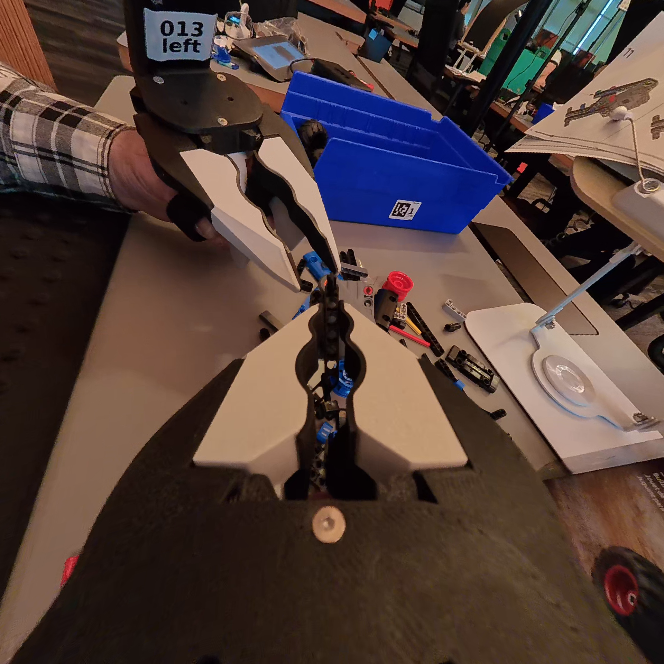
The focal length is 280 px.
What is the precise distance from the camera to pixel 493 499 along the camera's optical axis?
5.7 centimetres

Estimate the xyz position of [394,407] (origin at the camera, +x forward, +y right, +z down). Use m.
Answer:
(0.077, 0.017, 0.021)

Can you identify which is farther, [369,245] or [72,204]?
[369,245]

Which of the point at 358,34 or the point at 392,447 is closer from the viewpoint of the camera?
the point at 392,447

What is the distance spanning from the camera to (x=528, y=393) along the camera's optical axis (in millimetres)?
296

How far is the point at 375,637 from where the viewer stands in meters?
0.038

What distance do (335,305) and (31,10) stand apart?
4133 mm

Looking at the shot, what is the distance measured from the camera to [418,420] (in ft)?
0.241

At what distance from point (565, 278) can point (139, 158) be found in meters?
0.625

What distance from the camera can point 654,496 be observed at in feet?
0.502

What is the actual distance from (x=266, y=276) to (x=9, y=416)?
20.3 cm

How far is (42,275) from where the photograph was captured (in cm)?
20.1

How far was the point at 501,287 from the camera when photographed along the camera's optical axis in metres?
0.411

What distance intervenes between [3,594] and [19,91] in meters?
0.317

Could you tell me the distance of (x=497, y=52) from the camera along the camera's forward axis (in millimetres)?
2252

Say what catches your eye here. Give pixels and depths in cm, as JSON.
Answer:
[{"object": "black Technic beam", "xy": [331, 330], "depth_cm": 13.7}]

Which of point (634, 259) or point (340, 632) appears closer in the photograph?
point (340, 632)

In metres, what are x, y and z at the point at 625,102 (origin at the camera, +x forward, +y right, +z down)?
(0.246, 0.259, -0.203)
